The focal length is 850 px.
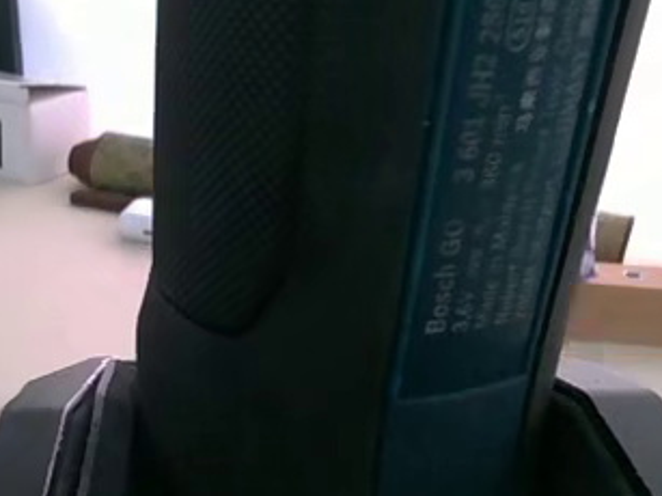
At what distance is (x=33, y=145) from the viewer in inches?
24.81

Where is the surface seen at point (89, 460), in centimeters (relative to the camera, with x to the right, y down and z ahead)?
(-2.0, 1.7, 6.6)

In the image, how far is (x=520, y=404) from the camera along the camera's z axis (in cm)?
6.9

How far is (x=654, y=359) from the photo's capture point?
17.02 inches

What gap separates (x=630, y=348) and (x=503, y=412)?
1.322 ft

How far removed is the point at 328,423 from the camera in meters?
0.063

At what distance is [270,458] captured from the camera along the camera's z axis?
65 millimetres

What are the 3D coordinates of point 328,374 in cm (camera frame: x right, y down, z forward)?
(0.0, 0.9, 6.2)

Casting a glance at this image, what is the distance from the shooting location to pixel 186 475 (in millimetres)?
69

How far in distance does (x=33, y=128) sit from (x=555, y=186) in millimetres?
618

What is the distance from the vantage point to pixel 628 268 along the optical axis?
1.540 ft

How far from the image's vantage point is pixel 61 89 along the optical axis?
64.8 centimetres

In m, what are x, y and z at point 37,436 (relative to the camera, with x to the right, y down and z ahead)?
(-0.024, 0.016, 0.067)

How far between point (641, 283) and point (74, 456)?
1.394ft

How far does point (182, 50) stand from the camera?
6.3 centimetres
